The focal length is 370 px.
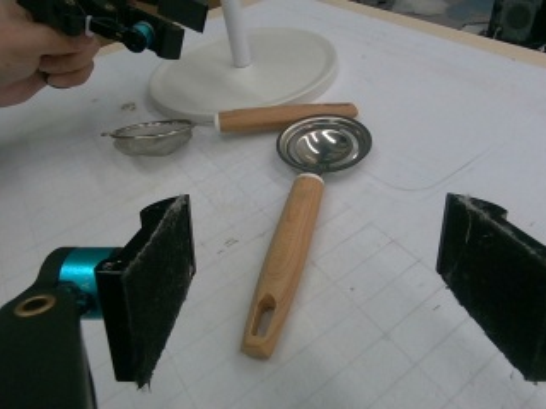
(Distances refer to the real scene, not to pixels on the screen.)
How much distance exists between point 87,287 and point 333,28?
488 millimetres

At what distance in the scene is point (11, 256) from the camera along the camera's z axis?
10.22 inches

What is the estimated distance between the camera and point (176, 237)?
0.308ft

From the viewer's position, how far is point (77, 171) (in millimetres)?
322

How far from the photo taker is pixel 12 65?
0.899 feet

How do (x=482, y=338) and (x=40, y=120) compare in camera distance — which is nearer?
(x=482, y=338)

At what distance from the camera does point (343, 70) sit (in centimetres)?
39.0

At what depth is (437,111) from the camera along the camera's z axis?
313 mm

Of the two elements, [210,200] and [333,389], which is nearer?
[333,389]

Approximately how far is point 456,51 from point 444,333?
326mm

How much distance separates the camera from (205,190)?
0.922 feet

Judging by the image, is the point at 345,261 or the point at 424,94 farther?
the point at 424,94

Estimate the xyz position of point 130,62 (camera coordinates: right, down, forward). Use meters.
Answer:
(-0.188, -0.188, 0.488)

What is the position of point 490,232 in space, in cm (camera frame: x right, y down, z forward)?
(4.8, 0.6, 8.1)

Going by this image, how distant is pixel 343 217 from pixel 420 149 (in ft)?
0.30

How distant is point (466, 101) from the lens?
0.32m

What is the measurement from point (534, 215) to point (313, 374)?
0.16 m

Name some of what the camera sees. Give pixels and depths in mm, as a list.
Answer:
- wooden handle [287,256]: 204 mm
